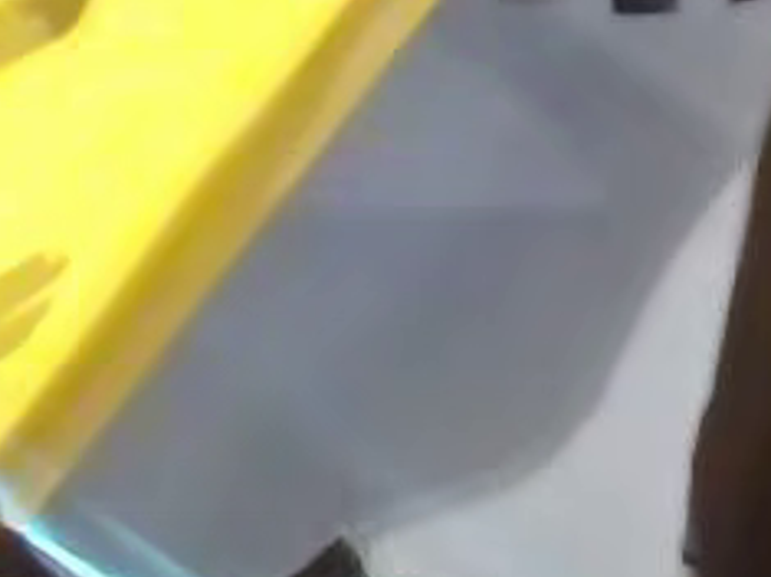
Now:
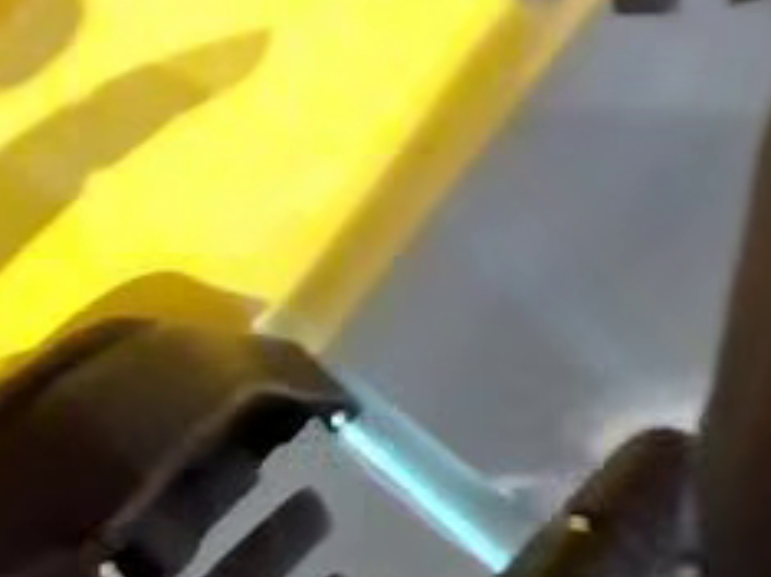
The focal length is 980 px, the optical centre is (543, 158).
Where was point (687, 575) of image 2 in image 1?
on the gripper
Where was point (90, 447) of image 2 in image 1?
out of view
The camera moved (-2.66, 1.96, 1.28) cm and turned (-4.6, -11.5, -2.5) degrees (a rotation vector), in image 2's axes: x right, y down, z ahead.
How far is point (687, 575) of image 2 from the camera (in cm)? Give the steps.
In image 1: it moves with the camera, so can't triangulate
Estimated depth ≈ 7.6 cm
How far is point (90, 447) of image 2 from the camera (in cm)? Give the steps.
In image 1: out of view, so can't triangulate
Estimated depth ≈ 19.7 cm
